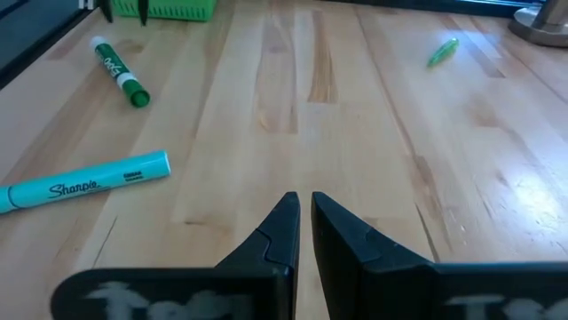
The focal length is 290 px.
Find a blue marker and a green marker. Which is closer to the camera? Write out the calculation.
Blue marker: at (137, 169), depth ≈ 20.0 cm
Green marker: at (137, 93), depth ≈ 25.6 cm
Comparison: 20.0 < 25.6
Closer: blue marker
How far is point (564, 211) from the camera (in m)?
0.222
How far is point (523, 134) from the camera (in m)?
0.282
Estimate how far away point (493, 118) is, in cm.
29.6
